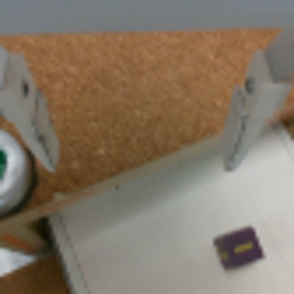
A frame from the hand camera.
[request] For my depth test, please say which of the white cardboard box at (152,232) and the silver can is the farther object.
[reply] the white cardboard box
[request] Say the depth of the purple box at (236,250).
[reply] 37.4 cm
